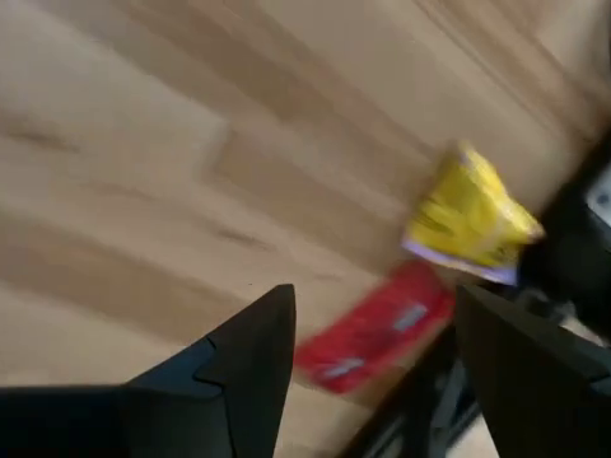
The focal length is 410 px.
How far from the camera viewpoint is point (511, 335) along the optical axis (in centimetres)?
7.4

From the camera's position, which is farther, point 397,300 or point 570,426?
point 397,300

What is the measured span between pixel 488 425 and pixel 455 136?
193 mm

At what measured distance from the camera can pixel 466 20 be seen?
217 millimetres

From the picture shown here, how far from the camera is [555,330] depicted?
0.246ft

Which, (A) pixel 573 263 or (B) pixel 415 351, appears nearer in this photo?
(A) pixel 573 263

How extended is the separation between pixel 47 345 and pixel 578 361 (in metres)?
0.273

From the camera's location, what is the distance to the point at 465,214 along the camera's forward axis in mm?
241

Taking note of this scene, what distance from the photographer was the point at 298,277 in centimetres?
26.4

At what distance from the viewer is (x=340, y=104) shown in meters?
0.224

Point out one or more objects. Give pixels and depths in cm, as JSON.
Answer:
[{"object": "red candy", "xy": [371, 332], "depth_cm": 29.1}, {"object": "yellow candy", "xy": [471, 218], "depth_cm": 24.1}]

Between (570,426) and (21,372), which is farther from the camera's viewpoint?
(21,372)

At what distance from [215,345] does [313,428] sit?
11.23 inches

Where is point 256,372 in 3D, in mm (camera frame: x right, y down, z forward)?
(-8, 24, 71)

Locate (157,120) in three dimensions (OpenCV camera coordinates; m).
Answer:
(-0.073, -0.054, 0.212)

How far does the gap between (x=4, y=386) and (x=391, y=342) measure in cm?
24.2

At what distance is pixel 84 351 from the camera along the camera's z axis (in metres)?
0.257

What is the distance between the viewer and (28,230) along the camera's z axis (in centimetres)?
22.3
